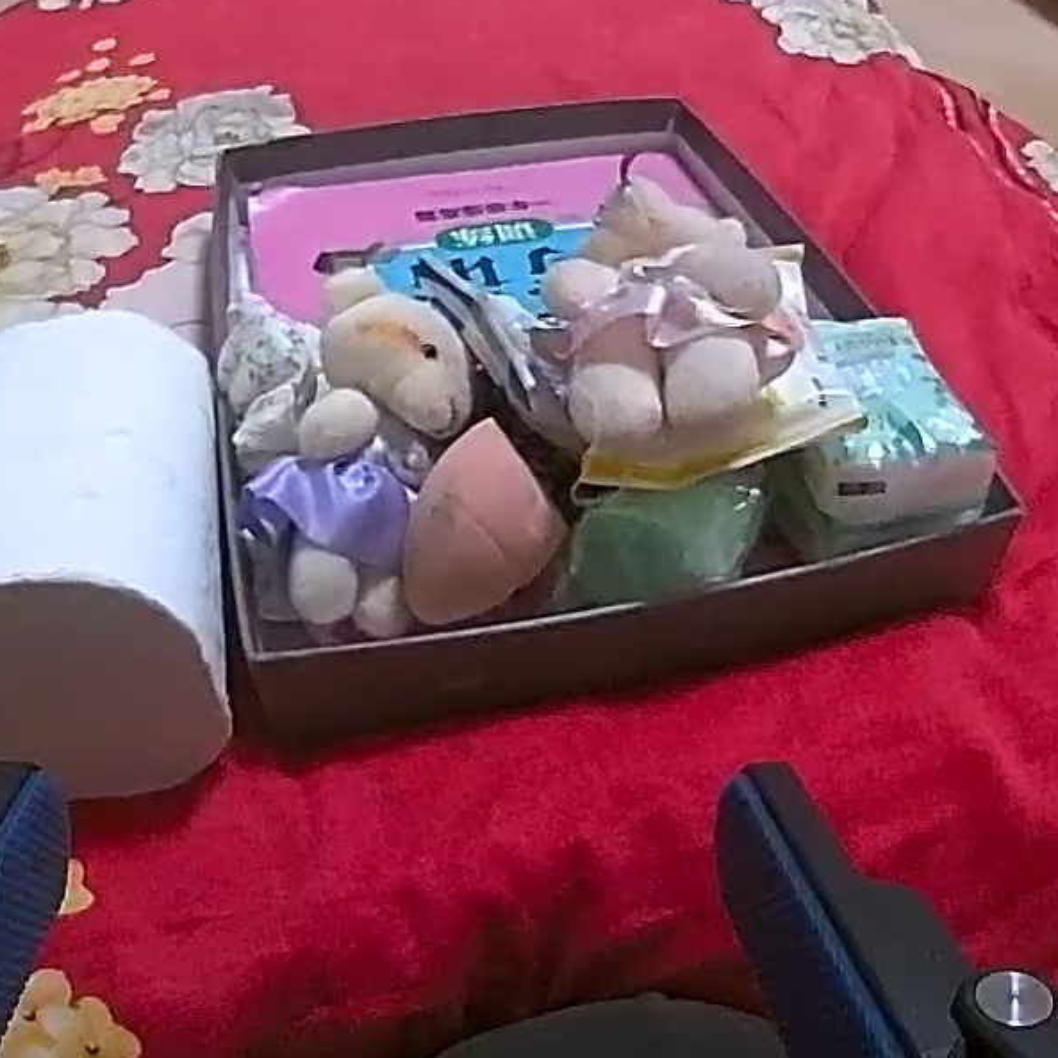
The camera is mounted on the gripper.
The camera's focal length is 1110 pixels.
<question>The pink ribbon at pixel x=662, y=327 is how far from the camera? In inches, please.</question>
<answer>Approximately 10.5 in.</answer>
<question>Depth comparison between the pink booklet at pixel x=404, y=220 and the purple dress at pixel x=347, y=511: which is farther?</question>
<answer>The pink booklet.</answer>
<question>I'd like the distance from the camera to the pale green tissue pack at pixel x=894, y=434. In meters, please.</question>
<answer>Approximately 0.278 m.</answer>
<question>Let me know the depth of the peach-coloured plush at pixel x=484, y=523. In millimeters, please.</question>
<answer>Approximately 279 mm.</answer>
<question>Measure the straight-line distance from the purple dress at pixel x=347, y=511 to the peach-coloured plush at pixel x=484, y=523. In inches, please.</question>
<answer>Approximately 1.5 in.</answer>
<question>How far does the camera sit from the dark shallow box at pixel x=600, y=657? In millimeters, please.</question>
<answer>Approximately 281 mm.</answer>
